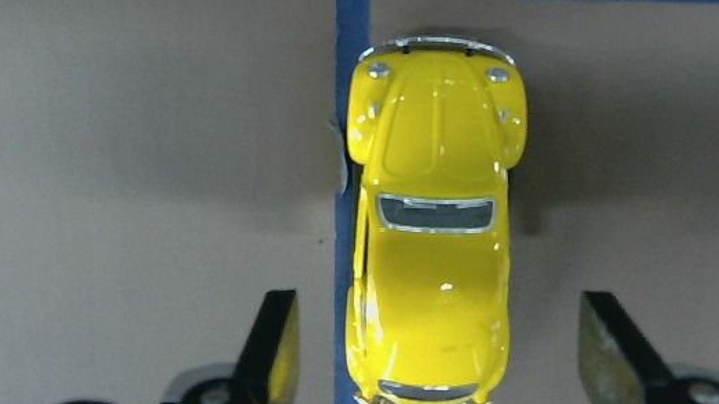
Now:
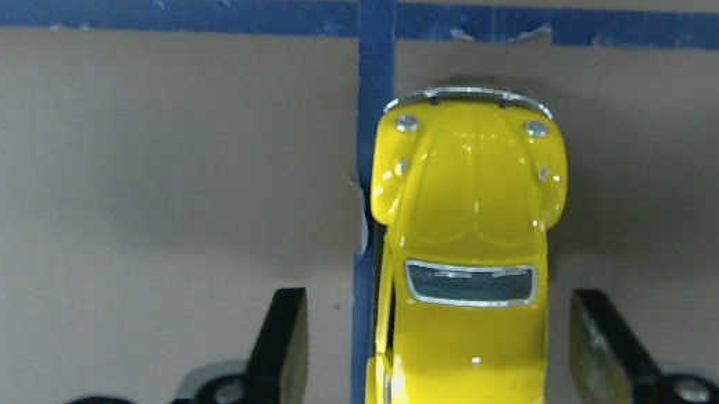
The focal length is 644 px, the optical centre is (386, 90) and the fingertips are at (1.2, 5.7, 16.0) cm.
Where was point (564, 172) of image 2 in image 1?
[524, 115]
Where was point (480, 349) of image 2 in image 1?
[445, 272]
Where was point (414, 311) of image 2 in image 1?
[385, 238]
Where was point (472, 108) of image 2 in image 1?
[440, 57]
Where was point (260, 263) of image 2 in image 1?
[248, 203]
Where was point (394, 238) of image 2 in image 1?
[369, 175]
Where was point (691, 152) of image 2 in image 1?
[647, 97]
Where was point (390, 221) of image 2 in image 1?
[365, 160]
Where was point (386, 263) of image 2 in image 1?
[362, 199]
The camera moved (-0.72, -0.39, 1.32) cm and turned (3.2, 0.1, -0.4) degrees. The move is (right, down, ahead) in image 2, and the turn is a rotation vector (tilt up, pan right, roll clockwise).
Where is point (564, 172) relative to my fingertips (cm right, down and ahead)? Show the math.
Match in image 1: (524, 115)
Lens distortion: small
With the camera's turn undone = (524, 115) rotated by (-3.2, -0.1, 0.4) degrees = (523, 152)
Parallax in x = 523 - 564 = -41 px
Pixels from centre = 523 - 386 = 137 px
Depth = (focal length * move right - pixels from centre * move ahead) / parallax = (644 * (-0.72) - 137 * 1.32) / (-41) = (-463.68 - 180.84) / (-41) = -644.52 / (-41) = 15.7 cm
Right of the camera = (x - centre x) * depth / focal length = (564 - 386) * 15.7 / 644 = 4.3 cm
Down from the camera = (y - centre y) * depth / focal length = (172 - 90) * 15.7 / 644 = 2.0 cm
From the fingertips = (right, down, depth) - fingertips = (4.3, 2.0, 15.7) - (1.2, 5.7, 16.0) = (3.1, -3.7, -0.3) cm
Between the fingers? no
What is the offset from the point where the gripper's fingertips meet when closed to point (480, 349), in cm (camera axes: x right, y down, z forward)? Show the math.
Match in image 1: (445, 272)
Lens distortion: small
With the camera's turn undone = (445, 272) rotated by (-3.2, -0.1, 0.4) degrees = (443, 312)
Parallax in x = 443 - 480 = -37 px
Pixels from centre = 443 - 386 = 57 px
Depth = (focal length * move right - pixels from centre * move ahead) / parallax = (644 * (-0.72) - 57 * 1.32) / (-37) = (-463.68 - 75.24) / (-37) = -538.92 / (-37) = 14.6 cm
Right of the camera = (x - centre x) * depth / focal length = (480 - 386) * 14.6 / 644 = 2.1 cm
Down from the camera = (y - centre y) * depth / focal length = (349 - 90) * 14.6 / 644 = 5.9 cm
From the fingertips = (right, down, depth) - fingertips = (2.1, 5.9, 14.6) - (1.2, 5.7, 16.0) = (0.9, 0.2, -1.4) cm
Between the fingers? yes
